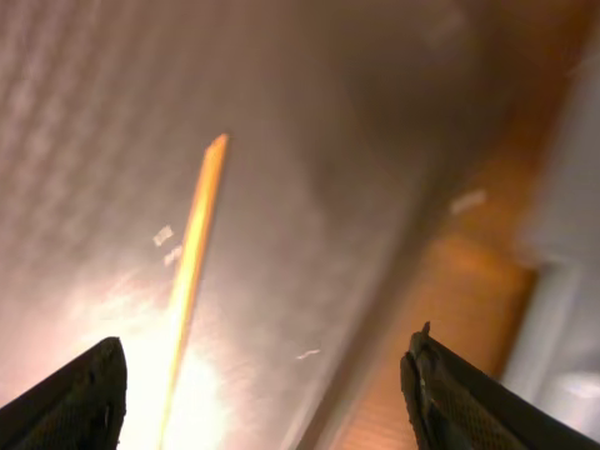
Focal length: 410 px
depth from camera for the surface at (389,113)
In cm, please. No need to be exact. Roughly 21 cm.
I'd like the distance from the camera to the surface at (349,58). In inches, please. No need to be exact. Roughly 8 in.
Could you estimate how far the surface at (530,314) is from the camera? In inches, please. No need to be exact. Roughly 8 in.
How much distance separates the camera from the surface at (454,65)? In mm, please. Roughly 205 mm.
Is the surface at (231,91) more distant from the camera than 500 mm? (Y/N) N.
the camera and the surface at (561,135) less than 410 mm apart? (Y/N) Y.
